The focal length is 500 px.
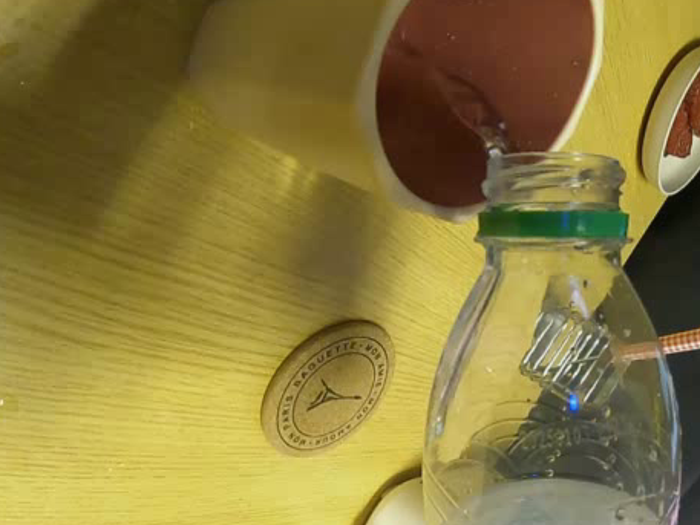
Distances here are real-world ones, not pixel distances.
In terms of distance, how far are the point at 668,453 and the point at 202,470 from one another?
22.8cm

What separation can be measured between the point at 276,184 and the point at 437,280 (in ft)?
0.468

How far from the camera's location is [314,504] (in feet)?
1.002

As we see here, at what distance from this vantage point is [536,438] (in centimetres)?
8.2

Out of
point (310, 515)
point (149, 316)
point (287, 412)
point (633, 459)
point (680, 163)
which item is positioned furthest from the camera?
point (680, 163)

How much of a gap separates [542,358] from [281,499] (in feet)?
0.845

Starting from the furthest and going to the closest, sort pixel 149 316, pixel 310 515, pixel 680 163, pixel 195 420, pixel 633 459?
1. pixel 680 163
2. pixel 310 515
3. pixel 195 420
4. pixel 149 316
5. pixel 633 459

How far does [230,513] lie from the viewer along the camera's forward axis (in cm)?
25.6

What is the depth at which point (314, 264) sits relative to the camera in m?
0.251

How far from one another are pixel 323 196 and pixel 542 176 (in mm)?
158

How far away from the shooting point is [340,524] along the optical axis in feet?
1.096

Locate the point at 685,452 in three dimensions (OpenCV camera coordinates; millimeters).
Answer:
(410, 272, 482)

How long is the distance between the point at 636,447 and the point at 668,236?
655mm

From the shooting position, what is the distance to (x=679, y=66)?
39.7 cm

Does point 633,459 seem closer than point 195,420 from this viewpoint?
Yes

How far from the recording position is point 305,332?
0.262 metres

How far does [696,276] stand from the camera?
554 millimetres

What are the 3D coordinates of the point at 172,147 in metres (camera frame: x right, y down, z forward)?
(-0.072, -0.051, 0.180)

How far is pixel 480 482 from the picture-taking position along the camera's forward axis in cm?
8.7

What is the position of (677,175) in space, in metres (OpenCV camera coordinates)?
(0.377, -0.140, 0.508)

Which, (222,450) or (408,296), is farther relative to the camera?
(408,296)

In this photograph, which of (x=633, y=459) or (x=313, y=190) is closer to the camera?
(x=633, y=459)

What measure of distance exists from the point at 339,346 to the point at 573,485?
0.665 ft
